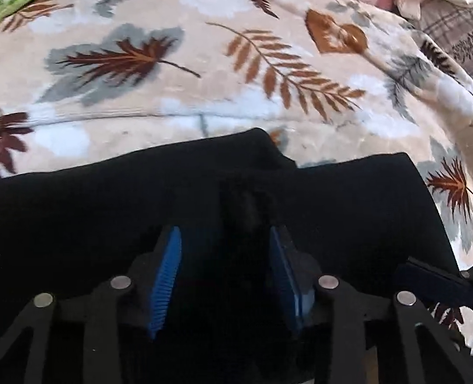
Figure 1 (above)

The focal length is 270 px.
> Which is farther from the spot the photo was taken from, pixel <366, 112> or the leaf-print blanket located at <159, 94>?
pixel <366, 112>
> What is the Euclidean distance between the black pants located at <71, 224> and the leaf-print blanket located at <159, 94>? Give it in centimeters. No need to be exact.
13 centimetres
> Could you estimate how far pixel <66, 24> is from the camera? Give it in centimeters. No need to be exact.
22 centimetres
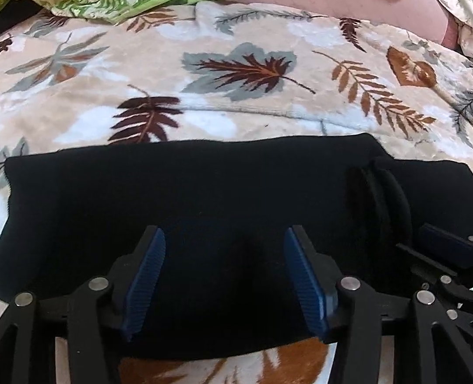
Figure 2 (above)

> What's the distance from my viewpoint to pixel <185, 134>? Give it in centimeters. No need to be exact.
22 centimetres
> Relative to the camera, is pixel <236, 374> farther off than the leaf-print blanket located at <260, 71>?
no
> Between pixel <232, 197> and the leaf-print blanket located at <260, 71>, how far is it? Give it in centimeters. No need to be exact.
20 centimetres
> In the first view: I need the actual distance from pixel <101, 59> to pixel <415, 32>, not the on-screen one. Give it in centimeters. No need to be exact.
64 centimetres
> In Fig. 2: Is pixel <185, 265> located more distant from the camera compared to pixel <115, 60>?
no
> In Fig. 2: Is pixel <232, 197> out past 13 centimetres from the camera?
yes
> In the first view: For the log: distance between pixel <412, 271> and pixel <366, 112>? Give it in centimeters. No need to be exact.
19 centimetres
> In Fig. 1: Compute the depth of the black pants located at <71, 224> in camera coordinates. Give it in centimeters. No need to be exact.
12 centimetres
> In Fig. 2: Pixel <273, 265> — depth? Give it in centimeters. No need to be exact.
15 centimetres
